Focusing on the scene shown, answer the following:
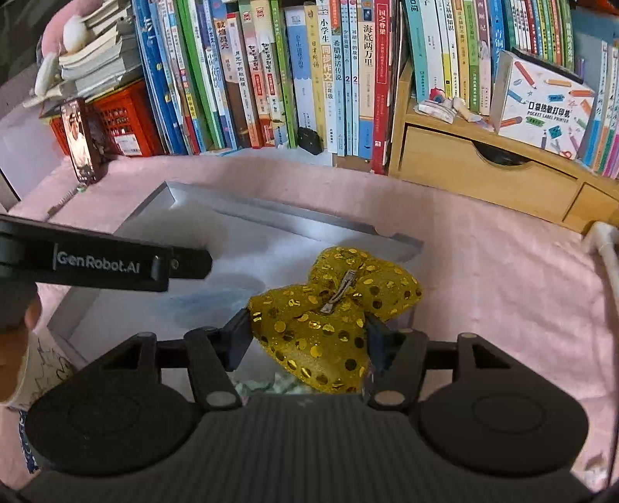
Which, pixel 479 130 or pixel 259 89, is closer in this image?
pixel 479 130

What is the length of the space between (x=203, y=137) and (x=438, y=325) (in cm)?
41.6

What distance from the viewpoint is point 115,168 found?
421 mm

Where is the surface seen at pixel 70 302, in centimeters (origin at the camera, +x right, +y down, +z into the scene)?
(-23.9, 5.6, 21.6)

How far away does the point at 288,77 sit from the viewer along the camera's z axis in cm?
33.3

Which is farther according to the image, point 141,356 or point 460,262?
point 460,262

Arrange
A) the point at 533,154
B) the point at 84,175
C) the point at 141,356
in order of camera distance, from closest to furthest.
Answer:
the point at 141,356 < the point at 533,154 < the point at 84,175

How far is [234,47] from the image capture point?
299mm

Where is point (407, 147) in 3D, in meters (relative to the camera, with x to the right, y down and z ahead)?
(0.115, -0.114, 0.301)

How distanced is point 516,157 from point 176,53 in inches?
17.82

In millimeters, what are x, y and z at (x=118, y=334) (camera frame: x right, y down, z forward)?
(-176, 82, 221)

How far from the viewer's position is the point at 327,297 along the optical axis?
5.54 inches

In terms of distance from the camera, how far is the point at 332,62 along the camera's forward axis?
0.298 metres

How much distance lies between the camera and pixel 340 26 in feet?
0.844

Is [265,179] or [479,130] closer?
[479,130]

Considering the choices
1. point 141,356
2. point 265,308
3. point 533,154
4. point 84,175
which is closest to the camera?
point 141,356

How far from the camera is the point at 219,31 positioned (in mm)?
285

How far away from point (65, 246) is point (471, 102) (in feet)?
1.326

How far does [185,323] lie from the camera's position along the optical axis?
23.0cm

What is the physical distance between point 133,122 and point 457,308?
506 mm

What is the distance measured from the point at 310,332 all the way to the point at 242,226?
0.199m

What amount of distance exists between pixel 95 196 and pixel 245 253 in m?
0.320

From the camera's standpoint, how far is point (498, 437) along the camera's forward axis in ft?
0.122
